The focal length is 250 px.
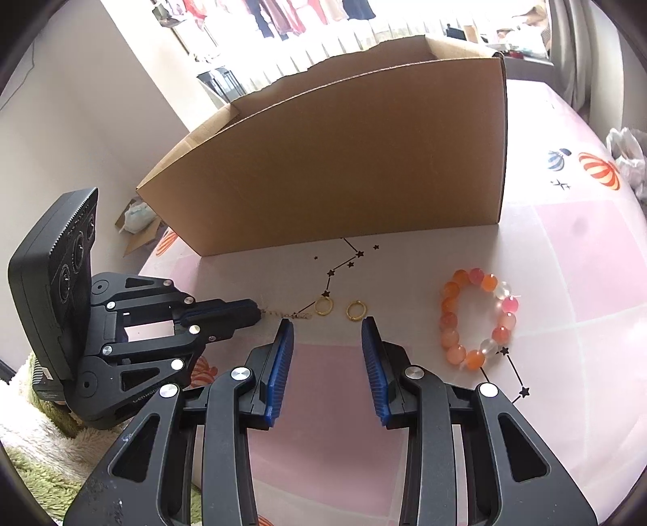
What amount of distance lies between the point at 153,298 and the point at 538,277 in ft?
0.860

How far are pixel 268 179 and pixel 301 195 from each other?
25mm

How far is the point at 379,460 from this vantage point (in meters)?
0.093

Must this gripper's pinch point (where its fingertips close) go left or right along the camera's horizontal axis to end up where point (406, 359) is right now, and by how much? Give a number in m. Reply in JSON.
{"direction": "right", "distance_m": 0.027}

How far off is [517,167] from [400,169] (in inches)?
5.31

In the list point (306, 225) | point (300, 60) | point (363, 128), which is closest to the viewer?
point (363, 128)

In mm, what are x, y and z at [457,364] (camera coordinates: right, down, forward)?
(64, 51, 107)

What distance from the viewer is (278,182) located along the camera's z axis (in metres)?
0.155

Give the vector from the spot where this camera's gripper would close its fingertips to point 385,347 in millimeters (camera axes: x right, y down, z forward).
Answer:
(20, -4, -36)

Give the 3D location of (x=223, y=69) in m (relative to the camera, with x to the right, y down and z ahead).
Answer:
(-0.672, -1.207, 1.056)

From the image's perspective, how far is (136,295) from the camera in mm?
150

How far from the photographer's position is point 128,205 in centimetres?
99.2

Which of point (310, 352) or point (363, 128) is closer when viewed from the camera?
point (363, 128)

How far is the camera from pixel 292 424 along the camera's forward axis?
0.121 metres

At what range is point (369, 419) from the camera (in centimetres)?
10.9

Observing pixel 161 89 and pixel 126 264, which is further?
pixel 126 264

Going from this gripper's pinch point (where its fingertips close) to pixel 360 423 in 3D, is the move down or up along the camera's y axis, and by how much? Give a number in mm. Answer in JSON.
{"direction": "down", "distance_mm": 46}

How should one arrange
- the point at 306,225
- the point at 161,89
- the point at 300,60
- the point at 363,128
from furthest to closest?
the point at 300,60
the point at 161,89
the point at 306,225
the point at 363,128

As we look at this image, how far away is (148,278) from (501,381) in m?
0.257

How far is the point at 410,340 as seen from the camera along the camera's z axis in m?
0.127

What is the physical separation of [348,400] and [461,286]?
0.090 meters

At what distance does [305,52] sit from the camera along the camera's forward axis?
143.3 cm

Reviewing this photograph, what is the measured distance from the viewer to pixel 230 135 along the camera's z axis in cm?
12.5

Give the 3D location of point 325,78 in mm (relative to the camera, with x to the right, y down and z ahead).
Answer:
(-8, -231, 243)

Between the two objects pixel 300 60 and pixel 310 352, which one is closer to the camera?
pixel 310 352

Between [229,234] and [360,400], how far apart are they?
0.180m

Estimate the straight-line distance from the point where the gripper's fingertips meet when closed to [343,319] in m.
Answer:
0.023
